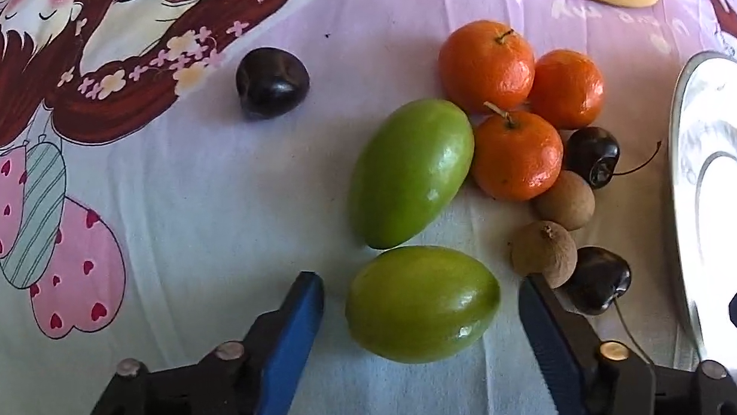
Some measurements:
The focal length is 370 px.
Hey, can you tell me if the green fruit seen at column 418, row 303 is narrower than 0.03 m? Yes or no? -> No.
Which direction, right or left, would a robot push the green fruit seen at column 418, row 303 to get it to the cartoon-print cloth seen at column 115, row 212? -> Left.
If someone slid the cartoon-print cloth seen at column 115, row 212 over to the green fruit seen at column 418, row 303, would it travel up or down in the frame? -> Down.
